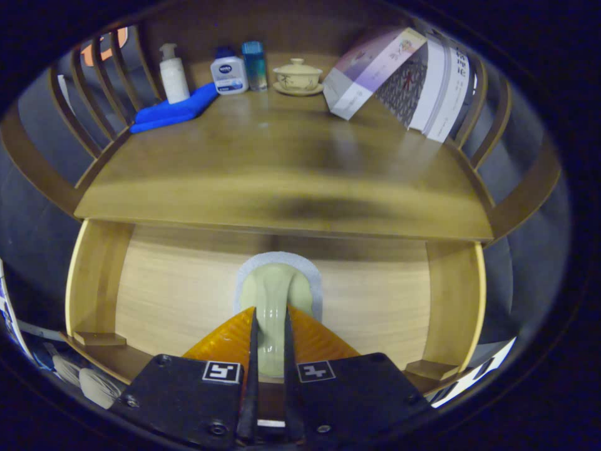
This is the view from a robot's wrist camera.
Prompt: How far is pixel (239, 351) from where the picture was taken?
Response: Estimated at 0.075m.

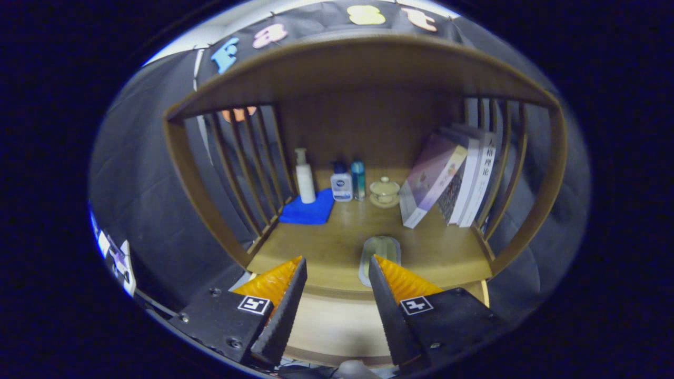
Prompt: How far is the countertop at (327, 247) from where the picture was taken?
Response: Estimated at 0.364m.

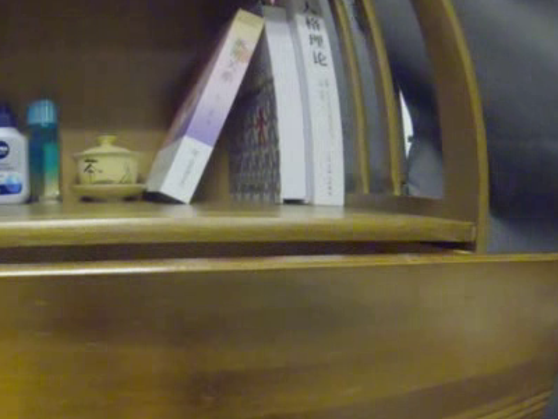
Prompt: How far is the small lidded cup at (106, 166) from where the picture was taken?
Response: Estimated at 0.463m.

